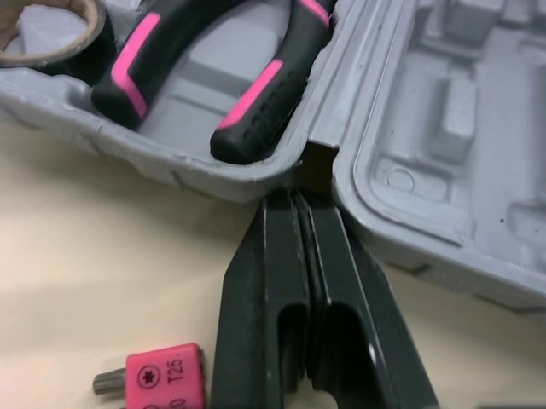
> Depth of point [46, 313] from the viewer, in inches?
3.3 inches.
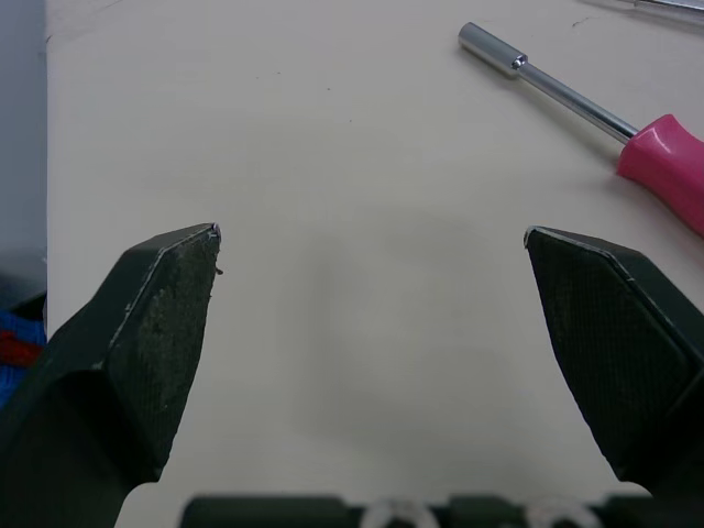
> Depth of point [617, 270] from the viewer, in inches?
2.7 inches.
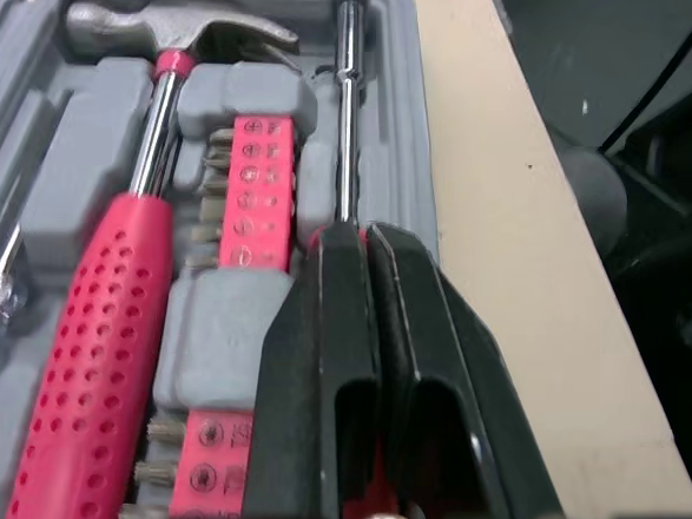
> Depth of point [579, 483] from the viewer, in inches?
3.8 inches.
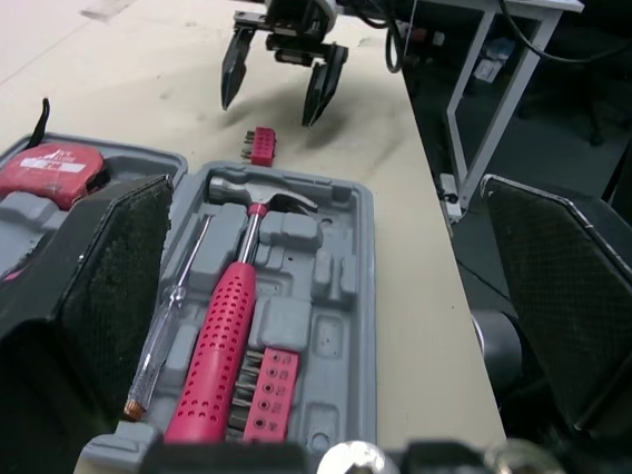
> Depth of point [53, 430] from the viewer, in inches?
2.4 inches.
